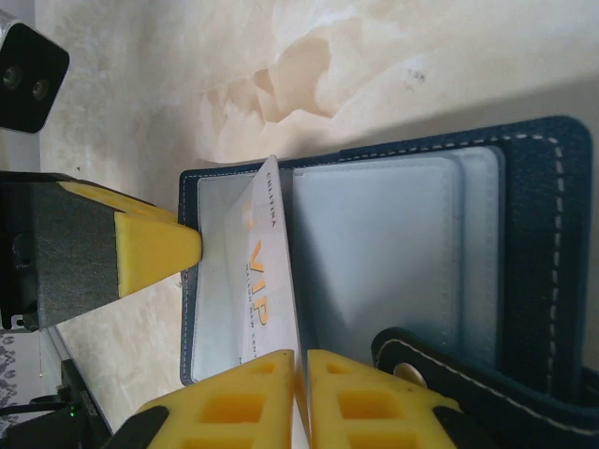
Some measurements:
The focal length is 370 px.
Q: Quick one: depth of the card located at [267, 282]? Answer in mm.
A: 119 mm.
Q: Check whether the distance from the camera to point [555, 64] exceeds 41 mm. (yes/no)
A: Yes.
Q: how far away is point [122, 90] from the camera in this shot
Answer in mm.
A: 253 mm.
Q: Would you say point [167, 46] is behind point [519, 318], depth-wise, from the camera's view? (yes/no)
A: Yes.
Q: Quick one: depth of point [67, 382]? Answer in mm.
A: 408 mm.
Q: Which of point [351, 243] and point [173, 115] is at the front, depth-wise?
A: Point [351, 243].
Q: How far does the card located at [267, 282] sit from point [167, 46]? Answer in mm.
A: 154 mm.
